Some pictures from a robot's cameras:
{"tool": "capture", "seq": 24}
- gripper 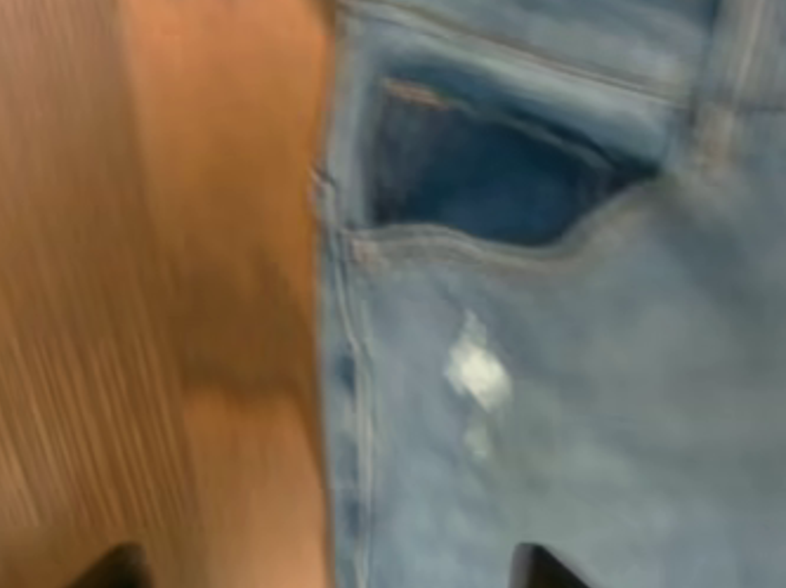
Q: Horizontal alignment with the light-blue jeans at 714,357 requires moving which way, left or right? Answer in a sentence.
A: Relative to the gripper, the light-blue jeans at 714,357 are on the right.
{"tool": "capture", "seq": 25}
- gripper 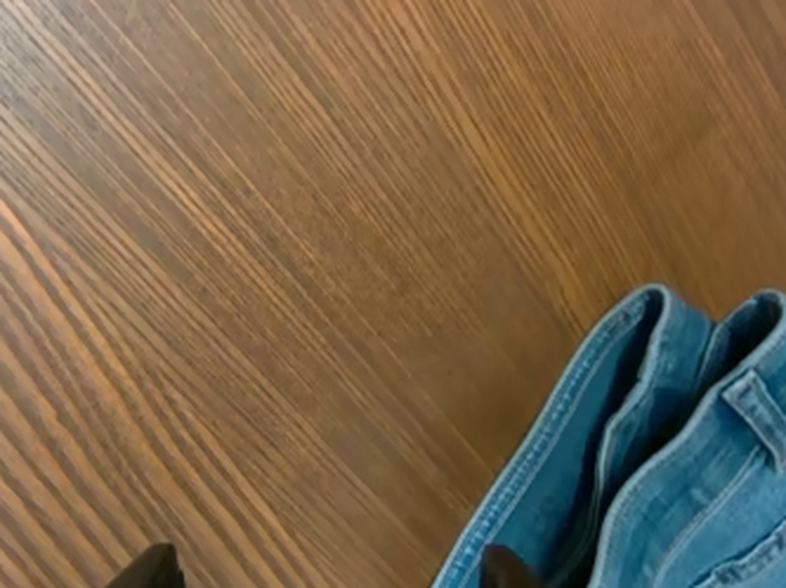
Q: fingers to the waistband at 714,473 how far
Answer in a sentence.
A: The distance from the fingertips to the waistband at 714,473 is 8.7 inches.
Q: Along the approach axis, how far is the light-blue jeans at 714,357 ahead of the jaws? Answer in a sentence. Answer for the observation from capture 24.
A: Looking down the gripper's axis, the fingertips are behind the light-blue jeans at 714,357 by 5.6 inches.
